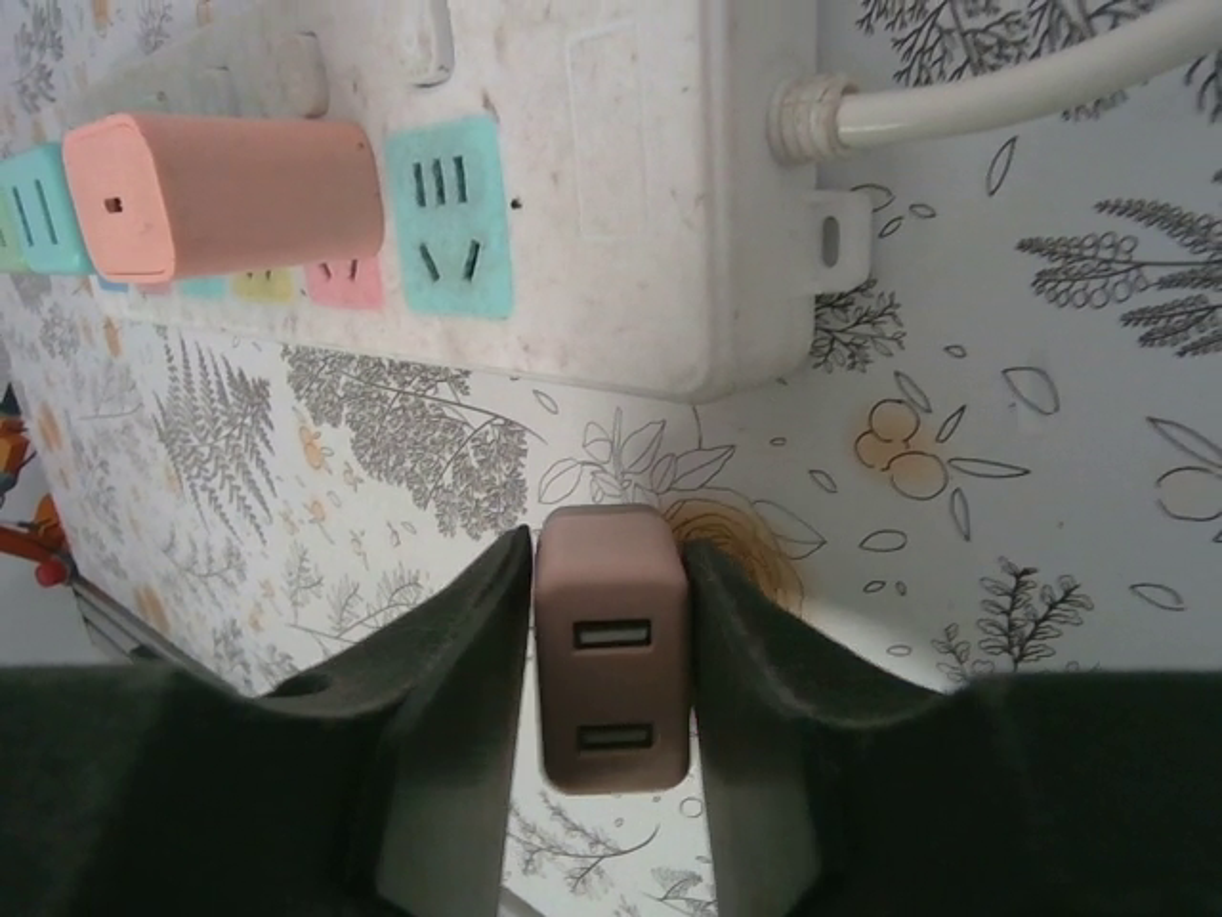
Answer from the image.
Is a finger opening of 2 inches too small for the brown plug? Write 1 for yes and 0 for no.
Answer:
0
With the power strip as the reference, is the brown plug down or up on screen?
Answer:
down
